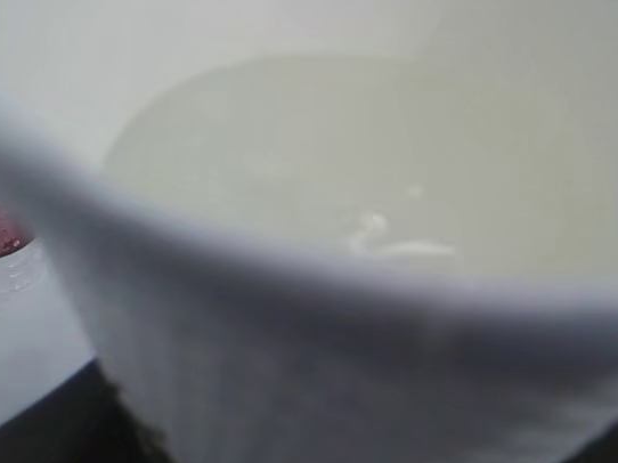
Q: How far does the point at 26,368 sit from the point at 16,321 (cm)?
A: 3.6 centimeters
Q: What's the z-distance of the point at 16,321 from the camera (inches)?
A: 13.3 inches
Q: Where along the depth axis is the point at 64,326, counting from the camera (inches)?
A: 13.5 inches
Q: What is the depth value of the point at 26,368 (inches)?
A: 12.5 inches
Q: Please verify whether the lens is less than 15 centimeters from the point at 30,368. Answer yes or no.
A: no
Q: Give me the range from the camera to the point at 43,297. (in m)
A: 0.355 meters
